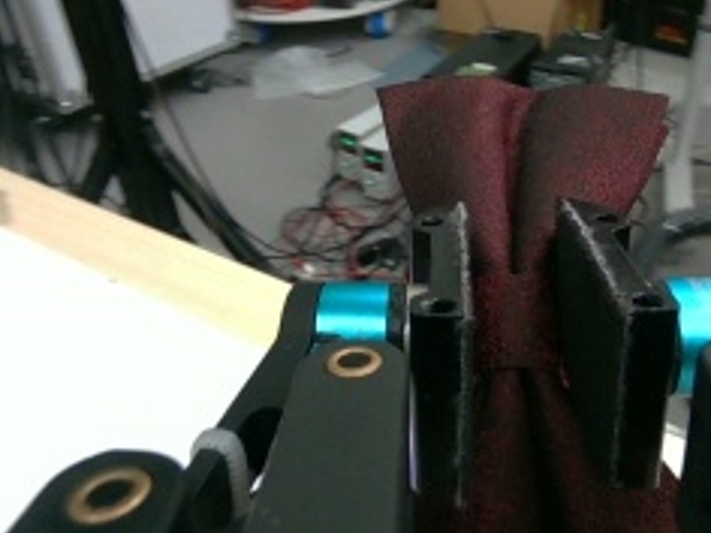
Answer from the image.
1. What's the range from the camera to the spot at pixel (251, 91)?
about 2.42 metres
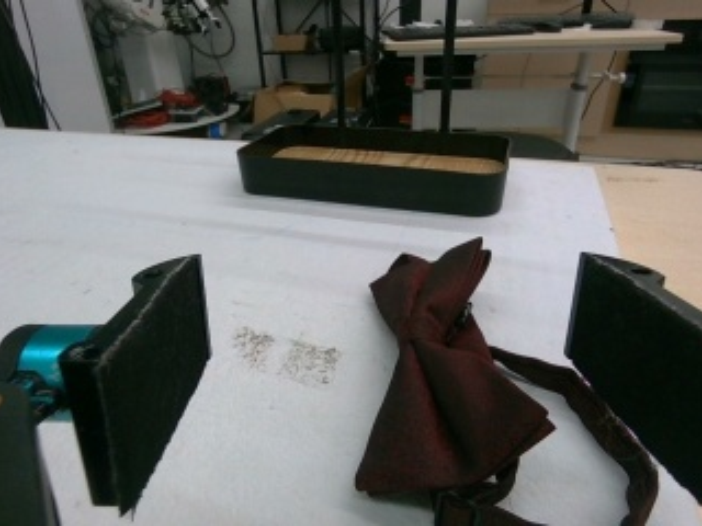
2. What's the range from the camera to the spot at pixel (145, 60)?
about 2.92 metres
